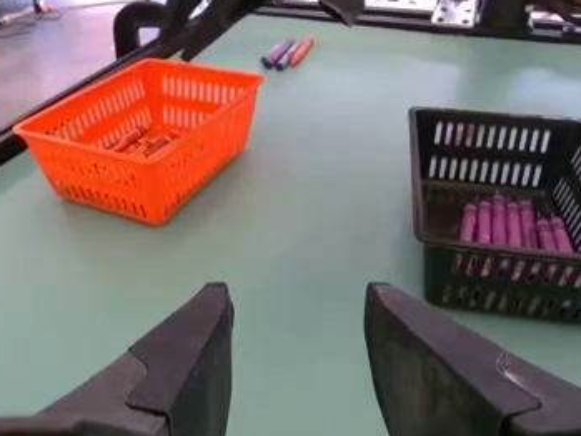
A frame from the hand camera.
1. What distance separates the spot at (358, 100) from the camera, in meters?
0.553 m.
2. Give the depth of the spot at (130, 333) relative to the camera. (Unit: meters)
About 0.284 m.
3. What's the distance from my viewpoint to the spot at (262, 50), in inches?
Close to 25.8 in.
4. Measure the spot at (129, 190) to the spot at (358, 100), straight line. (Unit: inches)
Looks like 11.4 in.
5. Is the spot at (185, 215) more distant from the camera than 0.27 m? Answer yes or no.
yes
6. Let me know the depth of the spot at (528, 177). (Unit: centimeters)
It's roughly 40.5 cm from the lens.
